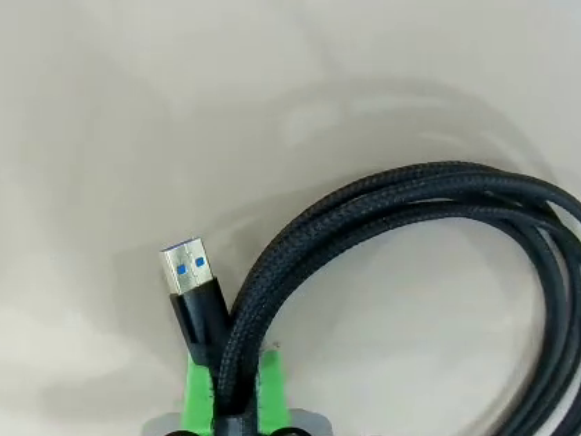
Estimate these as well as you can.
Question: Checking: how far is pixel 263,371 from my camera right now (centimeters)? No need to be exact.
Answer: Pixel 263,371 sits about 13 centimeters away.

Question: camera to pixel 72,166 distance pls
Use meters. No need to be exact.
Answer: I'd say 0.13 meters.

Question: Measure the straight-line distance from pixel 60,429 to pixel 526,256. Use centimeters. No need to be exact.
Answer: Roughly 18 centimeters.

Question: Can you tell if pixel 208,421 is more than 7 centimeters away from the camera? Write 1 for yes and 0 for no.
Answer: 1

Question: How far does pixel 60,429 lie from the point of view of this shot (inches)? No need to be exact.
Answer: About 6 inches from the camera.

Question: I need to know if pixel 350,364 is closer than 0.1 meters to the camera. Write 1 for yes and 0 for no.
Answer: 0

